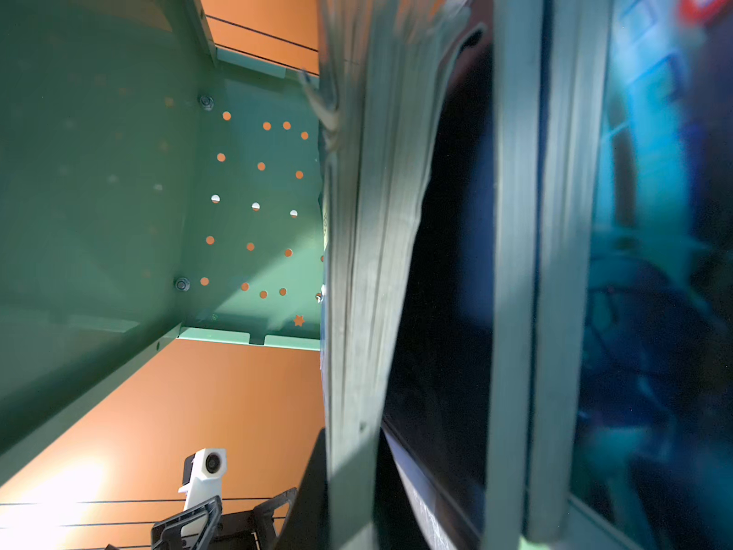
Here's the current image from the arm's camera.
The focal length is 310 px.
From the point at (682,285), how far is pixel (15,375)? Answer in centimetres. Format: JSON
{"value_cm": 16.5}
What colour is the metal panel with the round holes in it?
Green
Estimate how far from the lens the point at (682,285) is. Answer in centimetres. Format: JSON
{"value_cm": 5.9}
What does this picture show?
A sideways close-up of the page edges of books or magazines, with a green metal surface dotted with holes and an orange background behind them.
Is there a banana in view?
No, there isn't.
